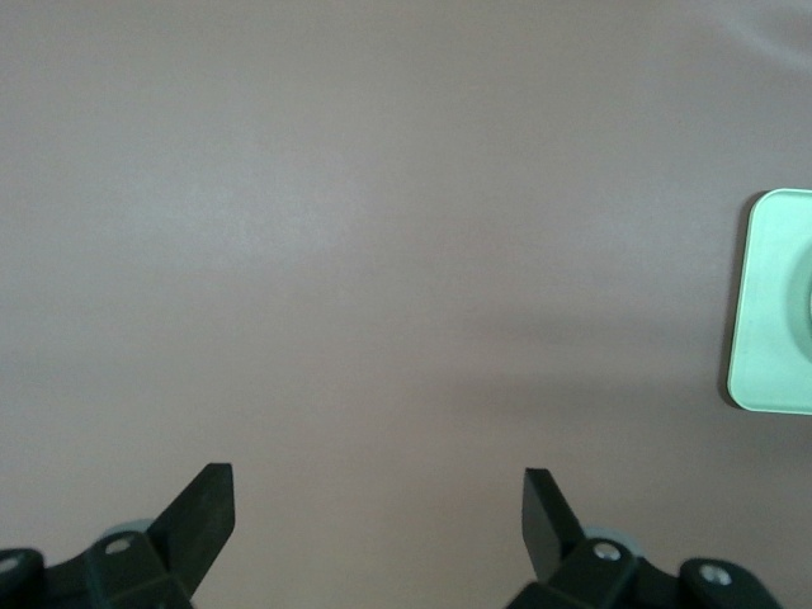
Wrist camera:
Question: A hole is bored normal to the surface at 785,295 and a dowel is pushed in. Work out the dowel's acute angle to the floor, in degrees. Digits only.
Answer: 89

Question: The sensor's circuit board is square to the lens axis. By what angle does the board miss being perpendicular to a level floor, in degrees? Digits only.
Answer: 85

